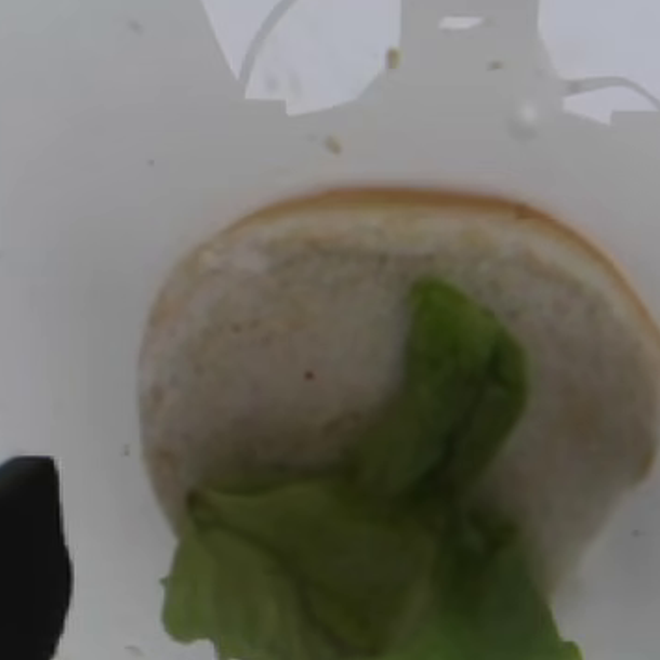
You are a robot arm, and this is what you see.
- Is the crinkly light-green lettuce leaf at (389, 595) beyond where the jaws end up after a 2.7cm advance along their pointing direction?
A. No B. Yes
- A
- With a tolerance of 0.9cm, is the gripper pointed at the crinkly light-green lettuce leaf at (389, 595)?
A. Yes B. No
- B
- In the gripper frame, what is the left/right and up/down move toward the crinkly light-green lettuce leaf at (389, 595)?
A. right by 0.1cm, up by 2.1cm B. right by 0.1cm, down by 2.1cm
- B
